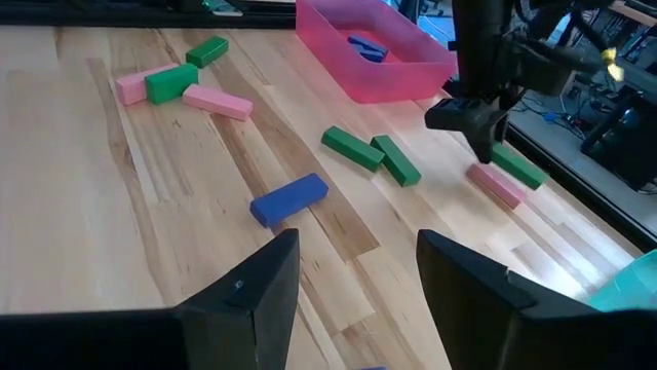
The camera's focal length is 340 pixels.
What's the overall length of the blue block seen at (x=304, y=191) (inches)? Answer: roughly 3.0 in
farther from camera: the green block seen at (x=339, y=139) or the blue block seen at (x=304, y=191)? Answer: the green block
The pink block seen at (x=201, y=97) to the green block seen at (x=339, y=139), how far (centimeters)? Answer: roughly 16.5 cm
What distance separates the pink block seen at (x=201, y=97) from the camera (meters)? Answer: roughly 0.381 m
